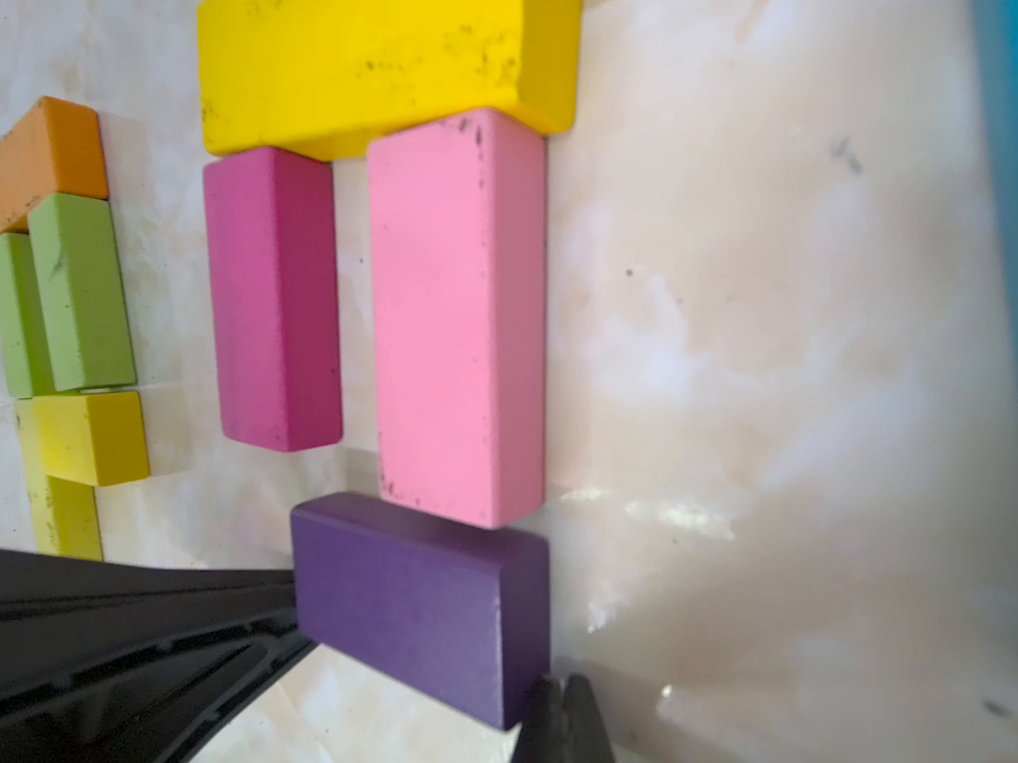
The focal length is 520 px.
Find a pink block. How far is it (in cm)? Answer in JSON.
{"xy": [456, 174], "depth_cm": 8.0}
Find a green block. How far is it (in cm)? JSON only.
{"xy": [72, 232], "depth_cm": 17.2}
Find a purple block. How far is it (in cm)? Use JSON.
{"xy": [426, 594], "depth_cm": 8.9}
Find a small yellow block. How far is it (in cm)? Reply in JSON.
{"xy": [92, 436], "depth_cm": 17.5}
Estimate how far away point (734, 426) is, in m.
0.078
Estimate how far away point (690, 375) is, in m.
0.081
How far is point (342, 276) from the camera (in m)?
0.121
